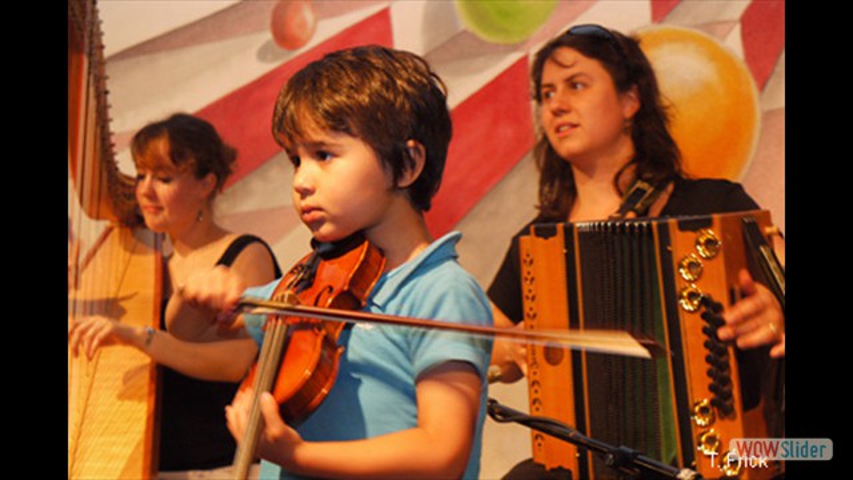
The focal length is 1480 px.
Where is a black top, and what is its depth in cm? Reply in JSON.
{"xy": [675, 206], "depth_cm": 232.6}
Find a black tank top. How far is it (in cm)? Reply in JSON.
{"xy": [197, 406], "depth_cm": 246.3}
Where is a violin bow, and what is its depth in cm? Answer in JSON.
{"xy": [540, 338], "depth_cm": 190.2}
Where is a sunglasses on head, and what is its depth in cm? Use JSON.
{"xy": [599, 35], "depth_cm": 241.1}
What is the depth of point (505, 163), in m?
2.513
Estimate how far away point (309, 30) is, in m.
2.607
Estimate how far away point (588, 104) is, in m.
2.400
